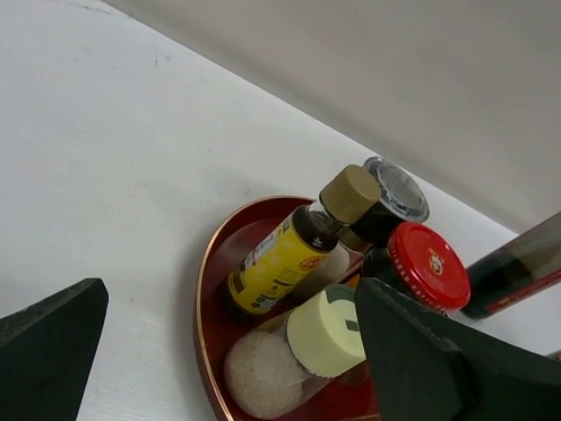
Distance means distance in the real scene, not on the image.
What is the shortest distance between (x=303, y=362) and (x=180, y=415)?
93 millimetres

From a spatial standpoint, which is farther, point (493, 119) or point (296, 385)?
point (493, 119)

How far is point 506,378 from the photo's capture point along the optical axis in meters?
0.065

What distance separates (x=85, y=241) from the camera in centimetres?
31.2

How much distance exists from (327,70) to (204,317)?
41.8cm

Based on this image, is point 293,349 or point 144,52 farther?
point 144,52

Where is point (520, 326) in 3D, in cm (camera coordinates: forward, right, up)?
(61.2, 32.4, -15.7)

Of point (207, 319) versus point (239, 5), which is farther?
point (239, 5)

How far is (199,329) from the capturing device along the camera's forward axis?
11.53 inches

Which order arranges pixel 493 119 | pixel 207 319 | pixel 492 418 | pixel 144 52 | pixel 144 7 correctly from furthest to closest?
pixel 493 119, pixel 144 7, pixel 144 52, pixel 207 319, pixel 492 418

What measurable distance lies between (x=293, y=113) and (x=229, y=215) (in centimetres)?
27.8

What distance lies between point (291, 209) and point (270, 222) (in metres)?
0.028

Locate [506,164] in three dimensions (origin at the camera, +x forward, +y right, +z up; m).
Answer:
(0.731, 0.355, 0.071)

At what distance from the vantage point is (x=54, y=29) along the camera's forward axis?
1.435 ft

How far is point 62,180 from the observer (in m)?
0.333

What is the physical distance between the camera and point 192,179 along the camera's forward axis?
1.370 ft

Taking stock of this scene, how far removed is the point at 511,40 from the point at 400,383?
0.603 metres

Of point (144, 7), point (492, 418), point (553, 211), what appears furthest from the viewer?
point (553, 211)

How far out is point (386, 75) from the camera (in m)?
0.624

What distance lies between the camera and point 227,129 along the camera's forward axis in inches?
19.70

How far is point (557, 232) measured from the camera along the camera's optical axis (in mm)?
486

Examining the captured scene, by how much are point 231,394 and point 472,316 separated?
14.07 inches

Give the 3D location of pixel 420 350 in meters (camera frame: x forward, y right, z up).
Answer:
(0.095, 0.030, -0.030)
